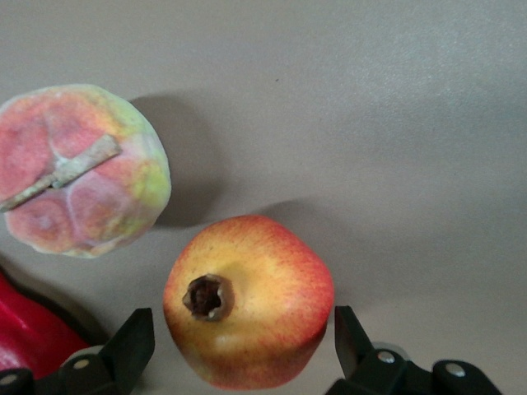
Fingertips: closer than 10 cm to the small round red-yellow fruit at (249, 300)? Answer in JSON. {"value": true}
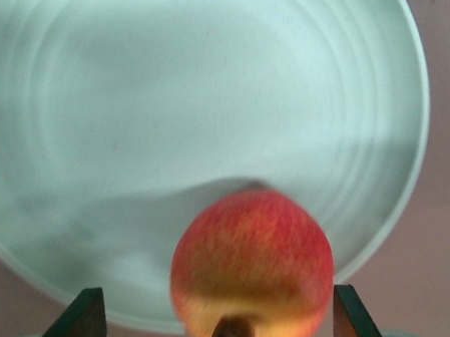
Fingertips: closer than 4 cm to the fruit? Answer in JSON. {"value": true}
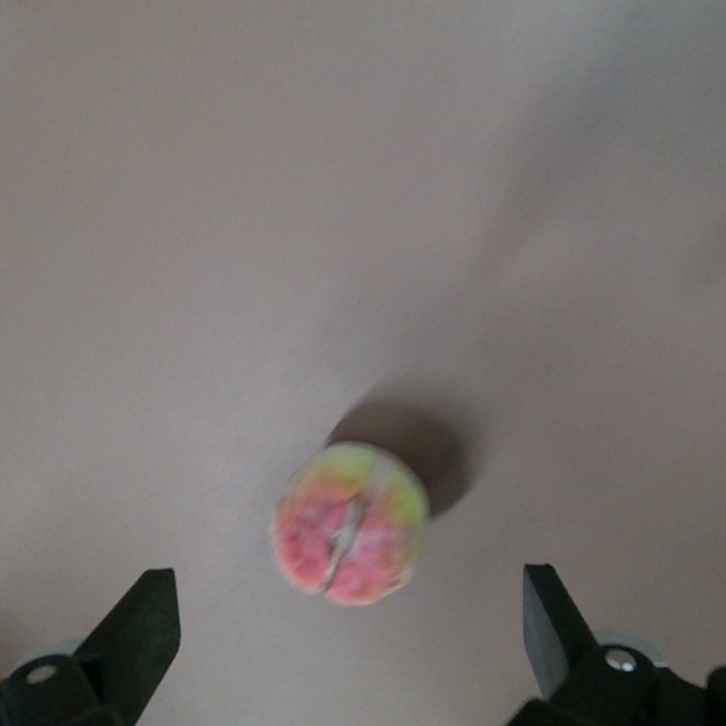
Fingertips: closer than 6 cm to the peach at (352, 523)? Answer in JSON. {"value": false}
